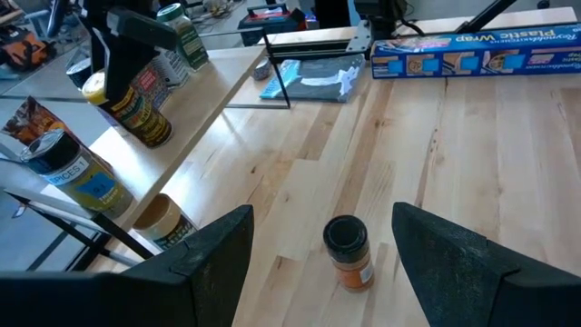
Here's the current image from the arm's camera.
To grasp the dark lid, the gripper must open about 4.3 cm.
Relative to the camera, the jar sits at a depth of 36.2 cm.
